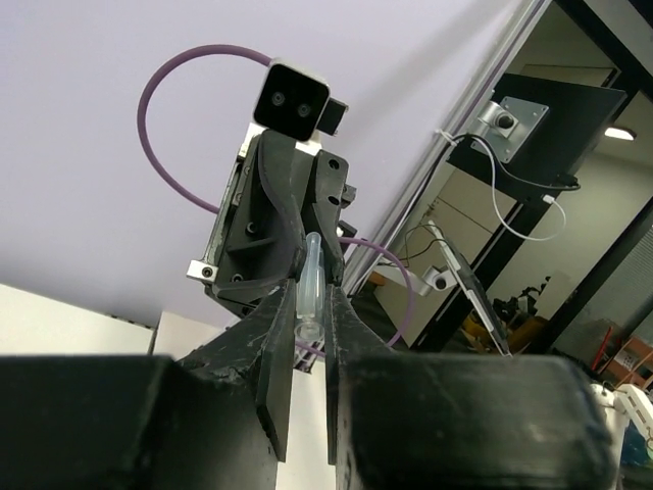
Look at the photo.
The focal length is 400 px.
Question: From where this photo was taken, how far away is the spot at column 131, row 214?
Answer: 657mm

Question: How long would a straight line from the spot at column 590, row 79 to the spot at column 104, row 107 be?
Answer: 3222mm

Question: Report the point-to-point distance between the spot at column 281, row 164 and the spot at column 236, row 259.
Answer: 57mm

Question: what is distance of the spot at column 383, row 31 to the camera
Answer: 605mm

